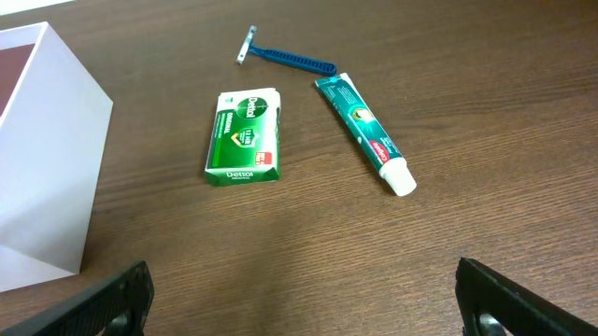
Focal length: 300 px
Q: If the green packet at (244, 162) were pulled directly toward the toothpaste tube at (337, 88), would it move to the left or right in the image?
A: right
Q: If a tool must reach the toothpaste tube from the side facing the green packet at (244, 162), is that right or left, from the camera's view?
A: left
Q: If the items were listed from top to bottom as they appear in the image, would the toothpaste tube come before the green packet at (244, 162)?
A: yes
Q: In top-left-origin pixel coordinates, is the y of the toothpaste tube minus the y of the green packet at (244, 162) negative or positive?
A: negative
